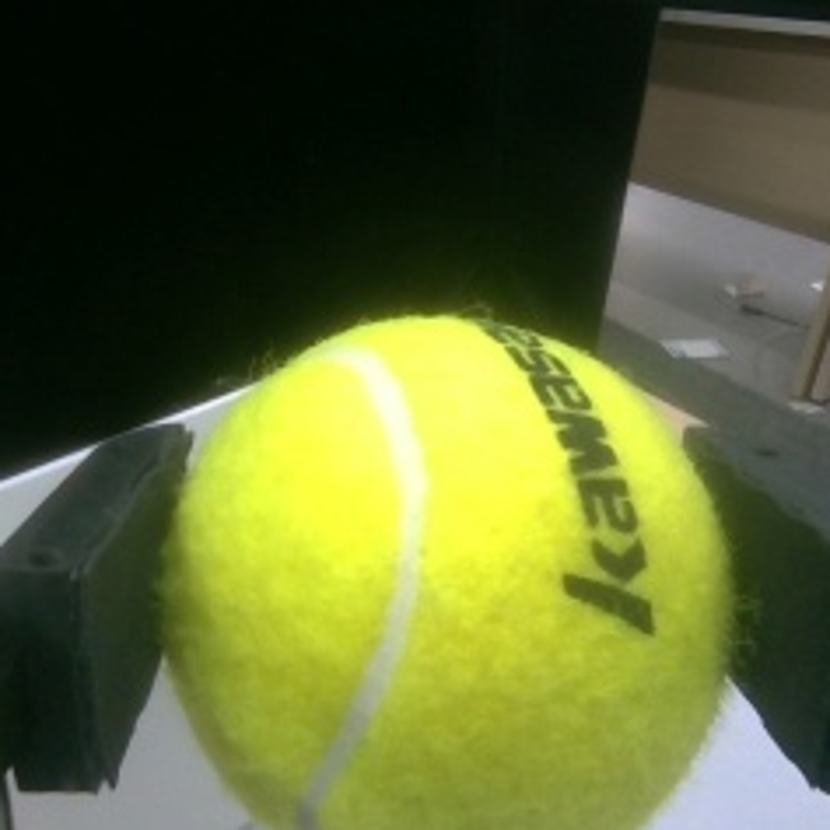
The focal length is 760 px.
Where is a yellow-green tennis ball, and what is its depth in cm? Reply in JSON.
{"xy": [450, 576], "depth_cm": 6.6}
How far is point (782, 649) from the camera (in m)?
0.08
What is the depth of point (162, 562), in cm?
8.5
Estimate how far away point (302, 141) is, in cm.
119.4
